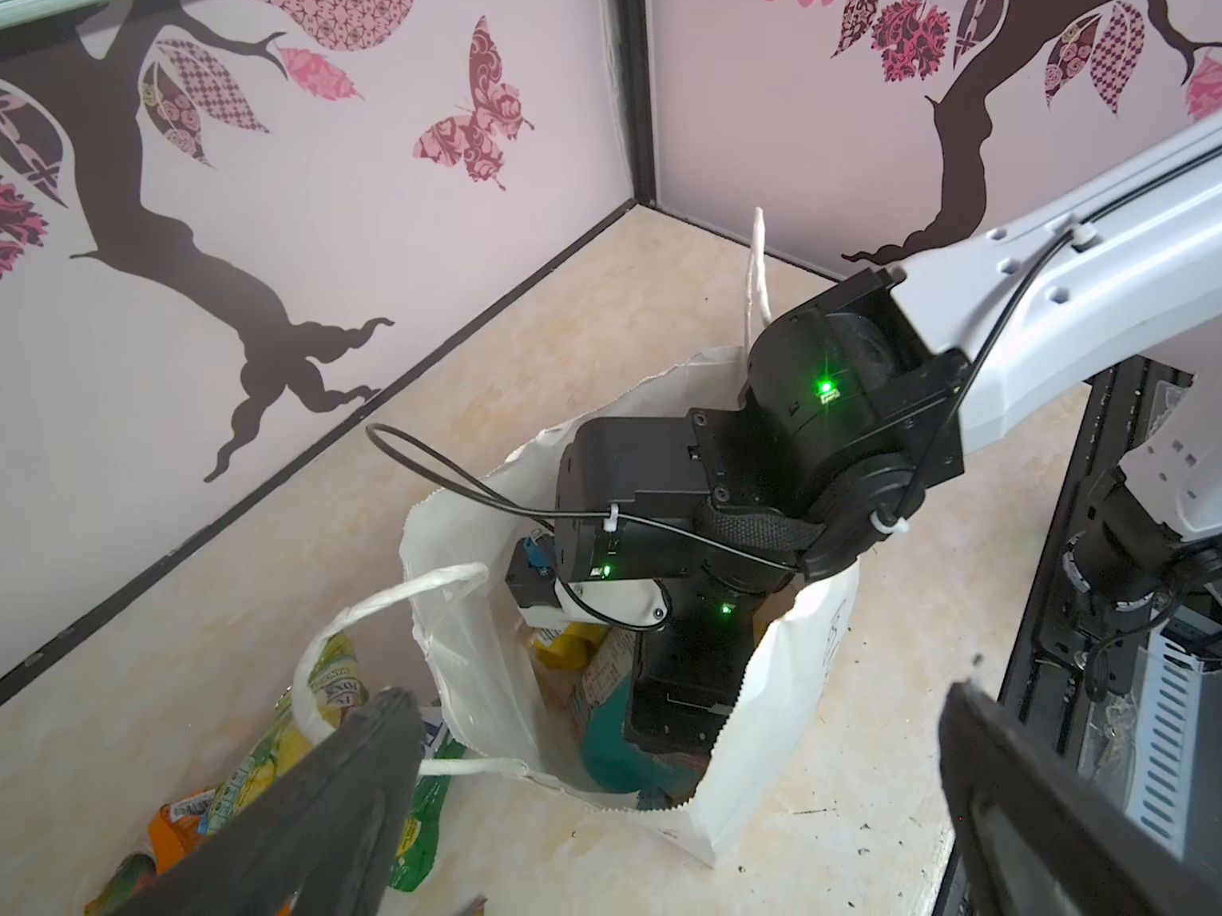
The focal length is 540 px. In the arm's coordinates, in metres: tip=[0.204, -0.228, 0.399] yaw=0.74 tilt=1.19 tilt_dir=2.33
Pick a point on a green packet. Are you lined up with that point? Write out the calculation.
Green packet: pixel (421, 841)
Where the gripper would land, going straight down: (703, 868)
Error right in the picture: about -0.194 m
Error up in the picture: about 0.015 m
Picture right, in the arm's axes = (cos(yaw), sin(yaw)) = (cos(0.74), sin(0.74)) = (0.738, 0.674)
Picture up, in the arm's axes = (-sin(yaw), cos(yaw)) = (-0.674, 0.738)
Move = error right * picture right + error up * picture up = -0.194 * (0.738, 0.674) + 0.015 * (-0.674, 0.738) = (-0.153, -0.120) m
New position = tip + move = (0.204, -0.228) + (-0.153, -0.120) = (0.051, -0.348) m
Length of the move = sqrt((-0.153)^2 + (-0.120)^2) = 0.194 m
Lined up (within 0.02 m)? 0.194 >= 0.02, so no
